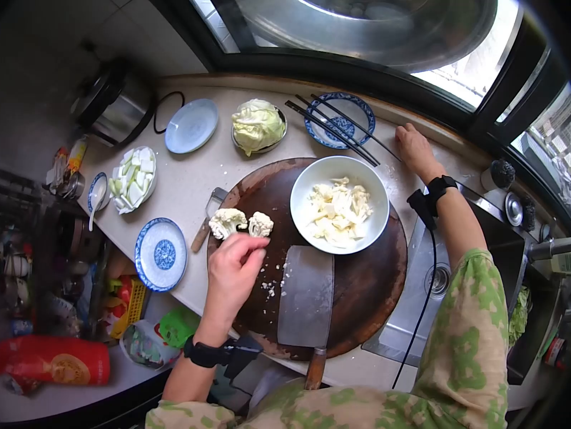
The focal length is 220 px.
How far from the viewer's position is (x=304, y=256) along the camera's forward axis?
381mm

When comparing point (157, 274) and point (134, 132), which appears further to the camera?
point (134, 132)

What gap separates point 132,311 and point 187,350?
4.726ft

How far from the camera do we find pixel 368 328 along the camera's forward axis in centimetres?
33.3

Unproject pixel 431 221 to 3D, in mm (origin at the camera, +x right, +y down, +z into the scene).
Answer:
(264, 10, 329)

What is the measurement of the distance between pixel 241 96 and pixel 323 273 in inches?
20.00

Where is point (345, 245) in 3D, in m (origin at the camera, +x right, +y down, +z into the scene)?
(0.097, 0.049, 0.344)

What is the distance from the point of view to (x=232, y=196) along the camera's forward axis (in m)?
0.431

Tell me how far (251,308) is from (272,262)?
98mm

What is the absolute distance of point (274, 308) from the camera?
1.234ft

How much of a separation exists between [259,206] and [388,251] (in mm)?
255

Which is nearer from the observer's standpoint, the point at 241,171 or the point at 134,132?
the point at 241,171

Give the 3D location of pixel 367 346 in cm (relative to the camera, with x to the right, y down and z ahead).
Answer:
(17.3, 26.3, 36.5)

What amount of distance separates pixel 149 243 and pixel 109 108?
1.645 feet

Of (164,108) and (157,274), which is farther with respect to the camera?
(164,108)

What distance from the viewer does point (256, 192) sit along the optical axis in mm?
423

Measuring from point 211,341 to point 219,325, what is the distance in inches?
1.10

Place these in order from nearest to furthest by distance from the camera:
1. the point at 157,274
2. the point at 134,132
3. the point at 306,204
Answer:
the point at 306,204
the point at 157,274
the point at 134,132

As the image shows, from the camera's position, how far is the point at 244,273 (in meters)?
0.266

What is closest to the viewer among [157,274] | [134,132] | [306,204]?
[306,204]

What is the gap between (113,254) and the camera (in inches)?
36.50

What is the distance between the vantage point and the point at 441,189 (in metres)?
0.291

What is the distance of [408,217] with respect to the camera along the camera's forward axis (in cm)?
40.6
